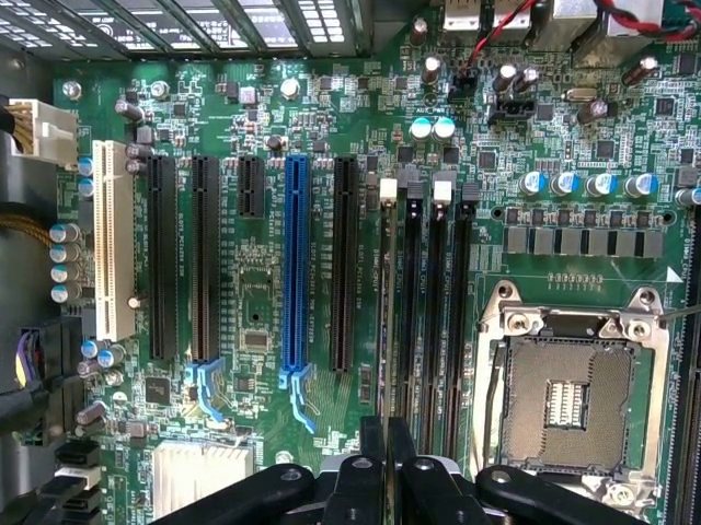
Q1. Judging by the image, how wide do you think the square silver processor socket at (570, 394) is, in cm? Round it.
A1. ~5 cm

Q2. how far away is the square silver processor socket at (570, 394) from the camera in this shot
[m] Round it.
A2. ~0.18 m

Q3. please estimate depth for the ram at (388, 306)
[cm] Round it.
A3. ~18 cm

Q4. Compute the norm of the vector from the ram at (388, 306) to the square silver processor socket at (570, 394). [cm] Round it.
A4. ~9 cm

